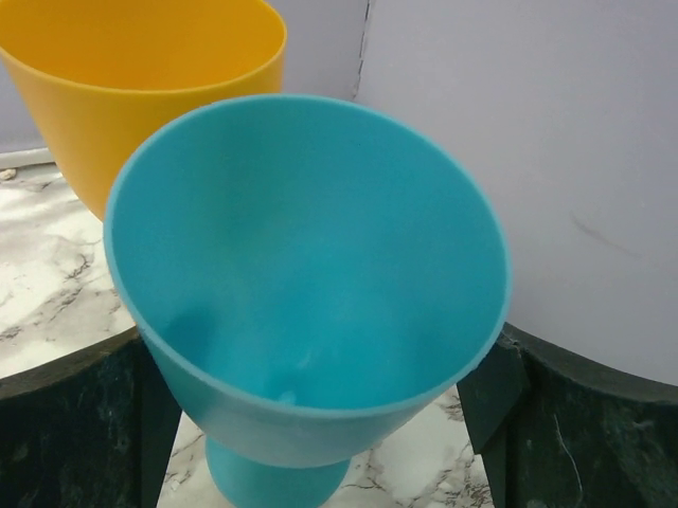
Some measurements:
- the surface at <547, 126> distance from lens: 9.5 in
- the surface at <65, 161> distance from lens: 4.9 in
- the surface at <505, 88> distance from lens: 10.2 in
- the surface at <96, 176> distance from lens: 4.8 in
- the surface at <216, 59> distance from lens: 6.2 in
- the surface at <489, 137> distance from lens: 11.1 in
